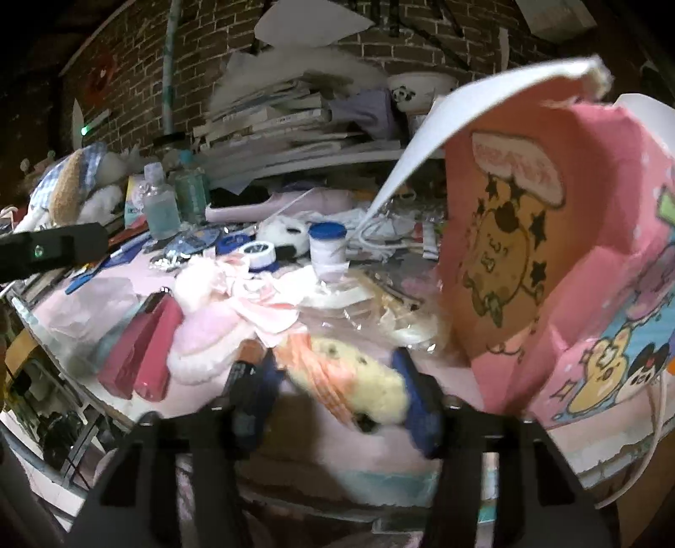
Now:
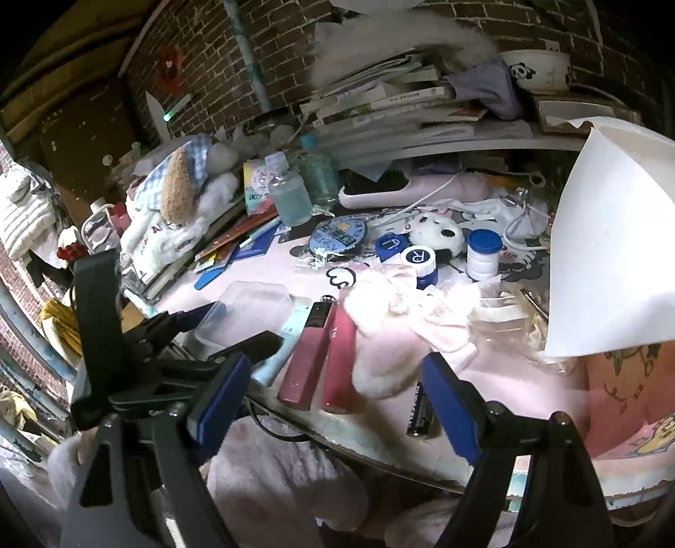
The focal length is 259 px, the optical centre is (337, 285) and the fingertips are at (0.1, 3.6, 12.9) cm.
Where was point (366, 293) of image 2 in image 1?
[190, 274]
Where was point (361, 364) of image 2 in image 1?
[175, 344]
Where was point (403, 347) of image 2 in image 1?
[217, 324]
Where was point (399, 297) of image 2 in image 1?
[222, 277]
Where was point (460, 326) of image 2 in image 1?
[287, 306]
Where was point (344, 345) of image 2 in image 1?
[166, 328]
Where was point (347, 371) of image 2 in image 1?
[164, 353]
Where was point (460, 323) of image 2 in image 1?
[288, 302]
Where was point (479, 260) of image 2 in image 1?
[318, 249]
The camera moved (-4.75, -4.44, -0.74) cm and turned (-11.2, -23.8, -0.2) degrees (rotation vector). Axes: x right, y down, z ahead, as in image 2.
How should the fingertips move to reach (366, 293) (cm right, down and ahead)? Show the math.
Same point in image 1: (190, 274)
Lens distortion: large, but it has little effect on this depth
With the camera's turn undone = (190, 274) rotated by (11.2, 23.8, 0.2) degrees = (309, 226)
Disparity in y = 226 − 293 = -67 px
Pixels from centre = 226 − 285 = -59 px
Depth = (focal length × move down − pixels from centre × move ahead) / disparity = (259 × (-4.44) − (-59) × (-0.74)) / (-67) = (-1149.96 − 43.66) / (-67) = -1193.62 / (-67) = 17.8 cm
Right of the camera = (x − centre x) × depth / focal length = (366 − 337) × 17.8 / 259 = 2.0 cm
Down from the camera = (y − centre y) × depth / focal length = (293 − 285) × 17.8 / 259 = 0.5 cm
Offset = (right, down, depth) − fingertips = (2.0, 0.5, 17.8) − (0.1, 3.6, 12.9) = (1.9, -3.1, 4.9) cm
Would closing now pinch that exact spot? no
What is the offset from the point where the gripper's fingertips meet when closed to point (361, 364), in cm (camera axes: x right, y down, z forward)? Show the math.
Same point in image 1: (175, 344)
Lens distortion: large, but it has little effect on this depth
With the camera's turn undone = (175, 344) rotated by (11.2, 23.8, 0.2) degrees = (302, 287)
Disparity in y = 287 − 364 = -77 px
Pixels from centre = 287 − 285 = 2 px
Depth = (focal length × move down − pixels from centre × move ahead) / disparity = (259 × (-4.44) − 2 × (-0.74)) / (-77) = (-1149.96 − (-1.48)) / (-77) = -1148.48 / (-77) = 14.9 cm
Right of the camera ≈ 1.4 cm
Down from the camera ≈ 4.7 cm
Offset = (right, down, depth) − fingertips = (1.4, 4.7, 14.9) − (0.1, 3.6, 12.9) = (1.3, 1.1, 2.0) cm
Would closing now pinch that exact spot? no
